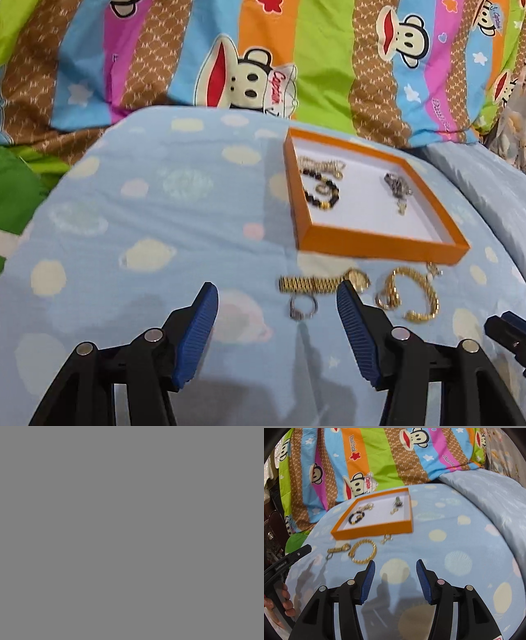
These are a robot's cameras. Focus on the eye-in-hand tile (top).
**Find which of the striped monkey-print quilt located at 276,35 and the silver watch located at 396,184 lies farther from the camera.**
The striped monkey-print quilt

**Please give distance of the light blue dotted sheet located at 161,220 from the silver watch located at 396,184.**
312 mm

**What's the camera depth reading for the surface at 355,168?**
360 mm

